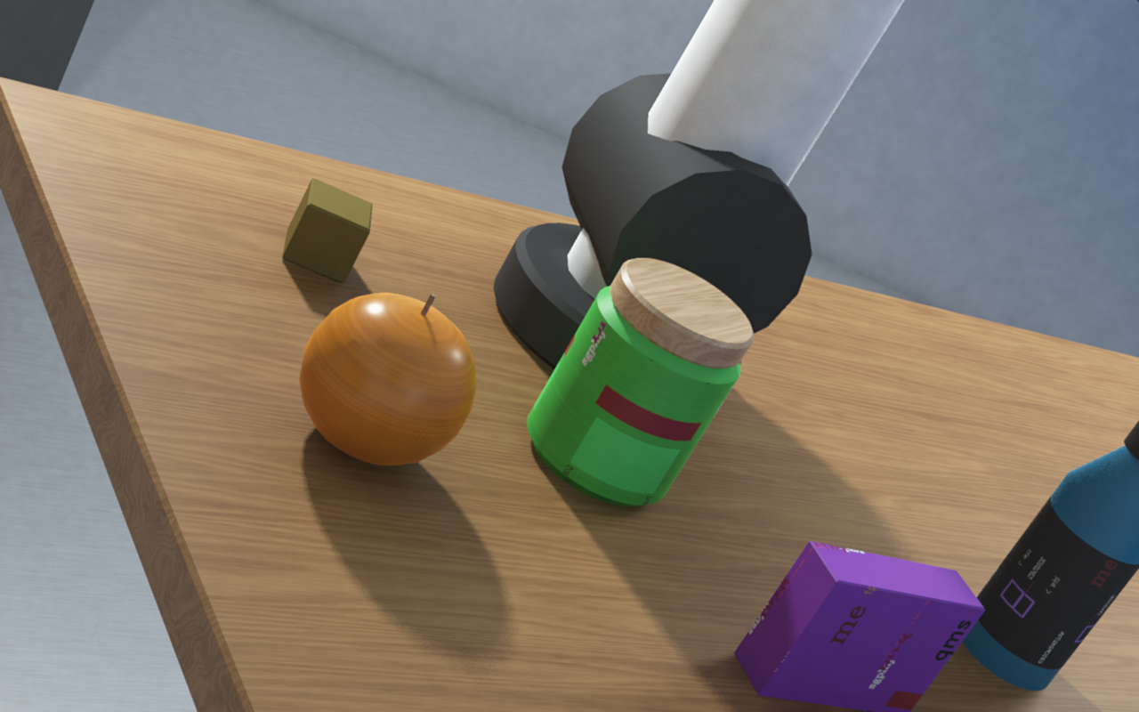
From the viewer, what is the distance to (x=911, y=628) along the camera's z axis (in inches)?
32.52

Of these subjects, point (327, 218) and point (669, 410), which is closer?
point (669, 410)

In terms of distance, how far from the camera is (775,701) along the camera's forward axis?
32.30 inches

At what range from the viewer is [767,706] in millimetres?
814

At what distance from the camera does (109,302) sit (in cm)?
83.2

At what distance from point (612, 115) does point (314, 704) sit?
0.439 m

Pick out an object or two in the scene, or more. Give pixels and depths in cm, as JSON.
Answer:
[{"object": "box", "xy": [857, 630], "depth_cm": 81.4}]

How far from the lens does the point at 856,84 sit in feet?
13.266

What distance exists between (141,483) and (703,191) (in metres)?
0.334

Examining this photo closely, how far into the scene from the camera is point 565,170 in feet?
3.422

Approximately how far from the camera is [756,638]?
82.5 centimetres

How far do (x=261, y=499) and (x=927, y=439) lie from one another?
1.740 feet

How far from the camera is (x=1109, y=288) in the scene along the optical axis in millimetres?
4329

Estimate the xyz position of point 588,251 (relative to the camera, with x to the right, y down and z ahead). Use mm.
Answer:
(10, -56, 1006)

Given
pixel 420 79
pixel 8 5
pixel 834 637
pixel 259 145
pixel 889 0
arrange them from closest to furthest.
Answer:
pixel 834 637 < pixel 889 0 < pixel 259 145 < pixel 8 5 < pixel 420 79

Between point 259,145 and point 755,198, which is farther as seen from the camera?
point 259,145

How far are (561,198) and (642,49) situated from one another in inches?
16.69

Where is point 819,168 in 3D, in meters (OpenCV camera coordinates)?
(0.549, -0.412, 4.134)
